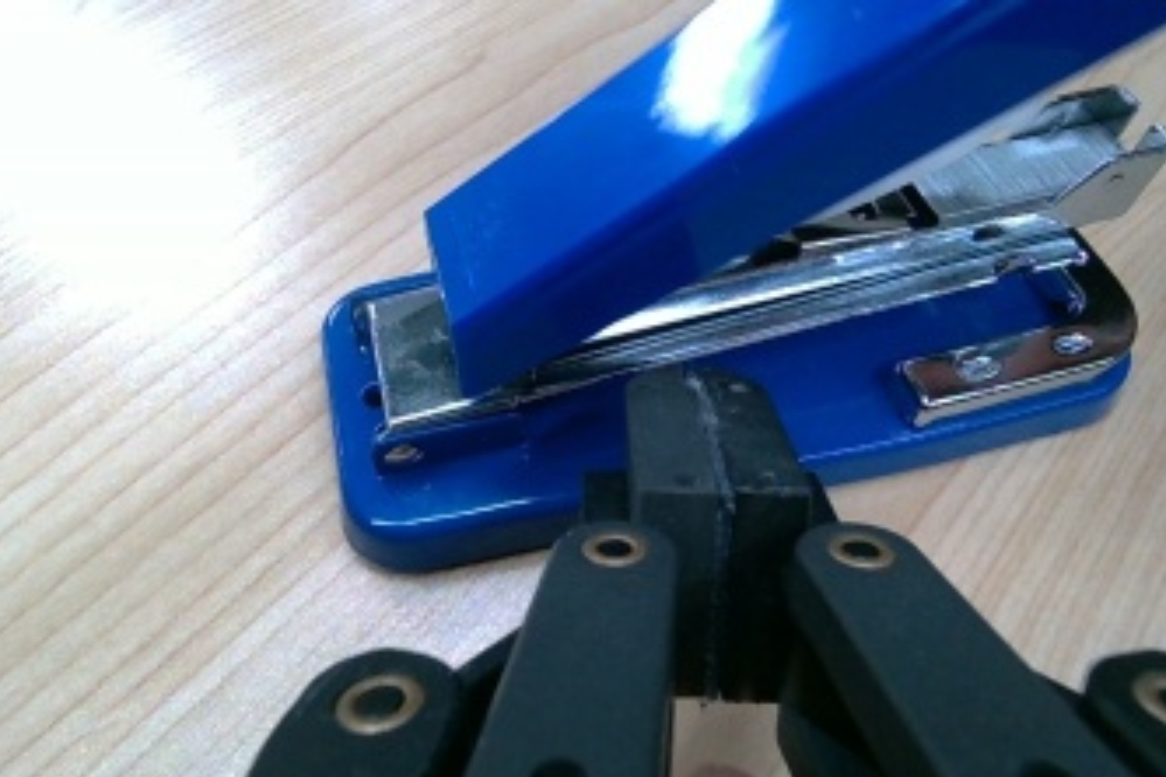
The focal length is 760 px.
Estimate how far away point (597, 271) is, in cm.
8.8
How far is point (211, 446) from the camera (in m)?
0.122
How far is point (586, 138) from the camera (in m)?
0.092
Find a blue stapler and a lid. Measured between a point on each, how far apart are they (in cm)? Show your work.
Blue stapler: pixel (789, 218), depth ≈ 8.8 cm
Lid: pixel (775, 113), depth ≈ 7.9 cm
Gap across the image ≈ 0.9 cm
Depth gap = 8.8 − 7.9 = 0.9 cm
Distance = √(gap across the image² + depth gap²) = √(0.9² + 0.9²) = 1.3 cm
